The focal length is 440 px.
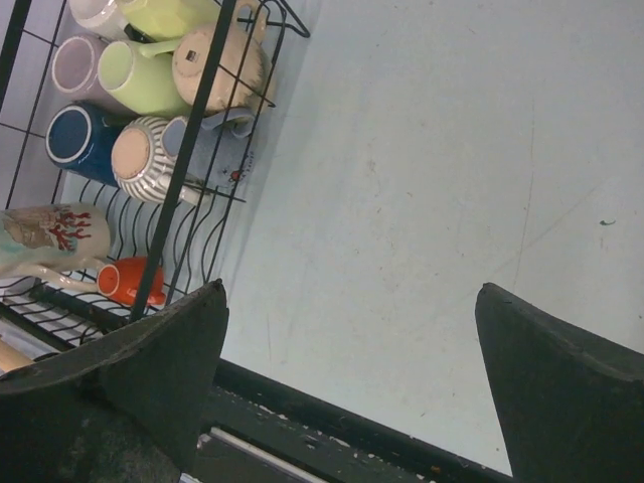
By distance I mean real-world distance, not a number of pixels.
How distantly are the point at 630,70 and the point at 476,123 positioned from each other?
0.468 feet

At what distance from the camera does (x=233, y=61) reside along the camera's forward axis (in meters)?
0.446

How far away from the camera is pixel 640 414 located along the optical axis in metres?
0.061

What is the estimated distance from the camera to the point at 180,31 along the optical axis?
50.1cm

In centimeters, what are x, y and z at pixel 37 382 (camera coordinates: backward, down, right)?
(-7.1, 2.2, -4.4)

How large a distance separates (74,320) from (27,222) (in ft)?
0.674

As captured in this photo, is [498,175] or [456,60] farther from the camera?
[456,60]

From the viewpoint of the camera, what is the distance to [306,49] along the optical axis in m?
0.530

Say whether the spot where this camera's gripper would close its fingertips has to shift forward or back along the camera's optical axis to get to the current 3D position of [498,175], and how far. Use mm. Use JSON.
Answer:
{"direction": "forward", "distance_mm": 270}

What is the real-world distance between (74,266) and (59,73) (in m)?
0.237

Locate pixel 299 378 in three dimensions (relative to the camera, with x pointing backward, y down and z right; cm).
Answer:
(-50.0, 15.7, -2.5)

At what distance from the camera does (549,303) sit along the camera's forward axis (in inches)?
15.36

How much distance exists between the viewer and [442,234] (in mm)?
440

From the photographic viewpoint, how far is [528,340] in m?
0.101

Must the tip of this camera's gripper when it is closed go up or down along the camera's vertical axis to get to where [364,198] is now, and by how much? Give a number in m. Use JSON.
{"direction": "up", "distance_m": 0.064}

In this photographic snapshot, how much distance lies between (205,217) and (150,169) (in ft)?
0.288

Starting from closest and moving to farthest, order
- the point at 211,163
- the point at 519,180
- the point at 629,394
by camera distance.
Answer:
1. the point at 629,394
2. the point at 519,180
3. the point at 211,163

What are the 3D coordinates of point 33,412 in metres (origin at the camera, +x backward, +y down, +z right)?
(-0.062, 0.023, -0.039)

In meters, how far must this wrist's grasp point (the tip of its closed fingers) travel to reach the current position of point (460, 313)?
0.310

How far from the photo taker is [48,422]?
0.065 m

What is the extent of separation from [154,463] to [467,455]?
0.396 meters

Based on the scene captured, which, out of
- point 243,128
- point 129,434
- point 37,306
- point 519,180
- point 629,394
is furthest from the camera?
point 37,306

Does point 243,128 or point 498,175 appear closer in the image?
point 498,175

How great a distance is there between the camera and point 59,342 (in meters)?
0.464

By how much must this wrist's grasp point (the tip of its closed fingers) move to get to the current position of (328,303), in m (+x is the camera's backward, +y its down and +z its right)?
(-0.341, 0.053, -0.002)

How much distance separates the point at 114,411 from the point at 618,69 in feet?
1.547

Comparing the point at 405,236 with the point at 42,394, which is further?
the point at 405,236
